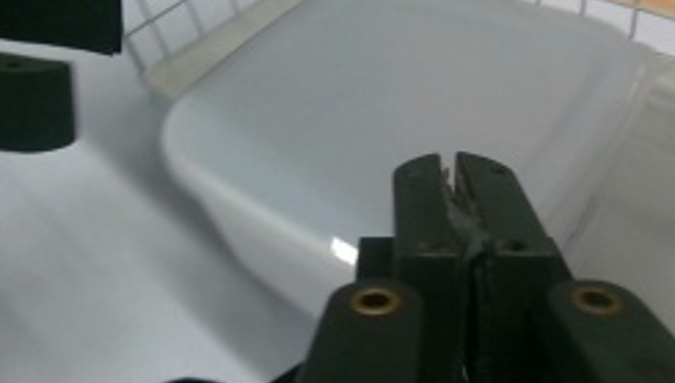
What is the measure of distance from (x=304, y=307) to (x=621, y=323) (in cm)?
15.9

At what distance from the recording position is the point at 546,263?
74 millimetres

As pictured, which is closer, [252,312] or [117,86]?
[252,312]

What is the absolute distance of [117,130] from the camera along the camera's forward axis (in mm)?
329

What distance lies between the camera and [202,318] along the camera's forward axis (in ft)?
0.778

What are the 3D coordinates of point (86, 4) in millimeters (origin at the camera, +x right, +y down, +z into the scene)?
(-78, -59, 194)

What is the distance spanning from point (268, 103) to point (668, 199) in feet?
0.468

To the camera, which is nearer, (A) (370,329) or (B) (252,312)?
(A) (370,329)

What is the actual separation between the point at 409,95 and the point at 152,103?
20.0cm

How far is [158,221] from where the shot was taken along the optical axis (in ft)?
0.910

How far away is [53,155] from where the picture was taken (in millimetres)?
327

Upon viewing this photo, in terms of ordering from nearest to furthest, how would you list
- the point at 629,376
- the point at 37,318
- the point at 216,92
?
1. the point at 629,376
2. the point at 216,92
3. the point at 37,318

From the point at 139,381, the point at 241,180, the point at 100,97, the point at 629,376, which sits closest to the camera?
the point at 629,376

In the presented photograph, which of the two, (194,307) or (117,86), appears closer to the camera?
(194,307)

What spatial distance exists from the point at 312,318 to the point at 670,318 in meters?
0.122

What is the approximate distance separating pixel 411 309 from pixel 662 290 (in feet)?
0.489

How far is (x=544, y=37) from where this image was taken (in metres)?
0.188

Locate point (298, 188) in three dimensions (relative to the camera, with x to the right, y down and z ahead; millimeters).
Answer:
(-10, -1, 167)

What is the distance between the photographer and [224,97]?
19.2 cm

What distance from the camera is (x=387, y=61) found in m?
0.193

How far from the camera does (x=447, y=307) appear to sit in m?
0.077

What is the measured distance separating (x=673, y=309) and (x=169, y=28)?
0.329m

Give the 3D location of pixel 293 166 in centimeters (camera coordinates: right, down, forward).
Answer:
(-1.2, -0.7, 17.2)
